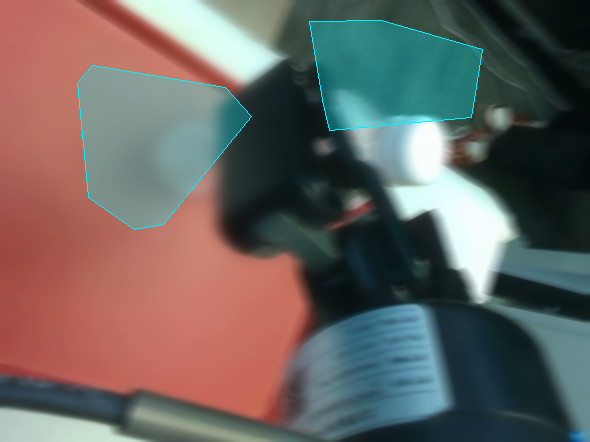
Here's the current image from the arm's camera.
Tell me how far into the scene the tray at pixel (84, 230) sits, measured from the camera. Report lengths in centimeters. About 39.9 cm.
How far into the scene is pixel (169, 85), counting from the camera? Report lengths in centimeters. About 42.6 cm.
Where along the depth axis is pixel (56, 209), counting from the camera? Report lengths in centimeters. About 38.7 cm.
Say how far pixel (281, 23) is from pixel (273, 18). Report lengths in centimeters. About 4.4 cm.
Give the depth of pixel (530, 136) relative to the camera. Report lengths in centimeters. About 158.6 cm.
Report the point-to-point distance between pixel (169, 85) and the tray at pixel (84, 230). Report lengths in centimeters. About 12.6 cm.
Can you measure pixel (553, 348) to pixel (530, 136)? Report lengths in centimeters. About 59.4 cm.
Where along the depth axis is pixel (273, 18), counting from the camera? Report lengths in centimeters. About 125.8 cm.
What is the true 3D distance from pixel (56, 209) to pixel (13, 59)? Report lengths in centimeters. About 10.1 cm.
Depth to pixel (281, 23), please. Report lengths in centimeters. About 129.9 cm.
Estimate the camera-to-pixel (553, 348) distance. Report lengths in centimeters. About 135.9 cm.
